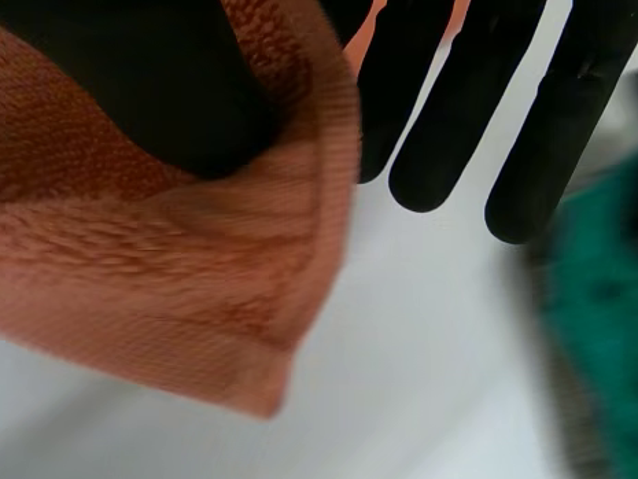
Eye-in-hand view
The distance from the camera to pixel 476,314 is 12.0 inches.
The camera sees pixel 506,474 at a depth of 12.2 inches.
Measured from the camera, pixel 328,363 is 9.6 inches away.
From the camera's viewpoint, the farther of pixel 618,157 and pixel 515,464 is pixel 618,157.
